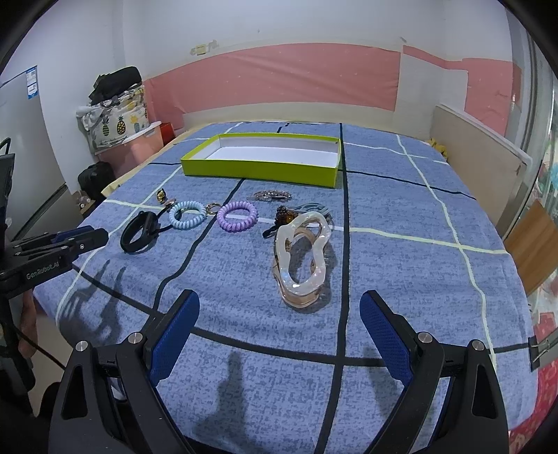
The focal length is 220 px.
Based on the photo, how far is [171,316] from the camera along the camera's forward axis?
0.259 ft

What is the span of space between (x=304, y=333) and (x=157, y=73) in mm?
2219

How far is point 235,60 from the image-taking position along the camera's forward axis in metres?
1.172

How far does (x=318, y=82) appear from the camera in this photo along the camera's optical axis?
1.182m

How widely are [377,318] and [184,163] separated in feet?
1.245

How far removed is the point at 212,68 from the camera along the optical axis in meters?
1.245

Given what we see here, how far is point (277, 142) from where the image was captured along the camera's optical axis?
42.8 centimetres

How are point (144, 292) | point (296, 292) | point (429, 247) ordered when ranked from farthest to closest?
point (429, 247), point (144, 292), point (296, 292)

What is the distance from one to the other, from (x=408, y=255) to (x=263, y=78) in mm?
1566

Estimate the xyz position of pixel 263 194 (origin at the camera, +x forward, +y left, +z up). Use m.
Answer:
(0.290, 0.019, 0.055)

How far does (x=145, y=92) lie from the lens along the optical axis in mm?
1384

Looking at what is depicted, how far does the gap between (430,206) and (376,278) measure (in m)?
0.187

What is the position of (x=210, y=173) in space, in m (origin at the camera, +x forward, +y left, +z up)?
(0.348, 0.116, 0.107)

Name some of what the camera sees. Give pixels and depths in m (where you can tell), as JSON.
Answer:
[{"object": "beige board", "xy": [481, 154]}, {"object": "black wristband", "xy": [138, 232]}, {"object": "lime green box", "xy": [258, 171], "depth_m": 0.321}, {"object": "pink barrette", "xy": [270, 196], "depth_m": 0.293}, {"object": "purple coil tie", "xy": [237, 217]}, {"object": "light blue coil tie", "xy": [187, 215]}]

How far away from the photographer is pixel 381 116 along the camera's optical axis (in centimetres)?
120.4

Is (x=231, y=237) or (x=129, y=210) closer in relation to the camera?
(x=231, y=237)

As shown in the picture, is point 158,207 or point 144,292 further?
point 158,207

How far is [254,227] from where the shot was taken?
9.91 inches
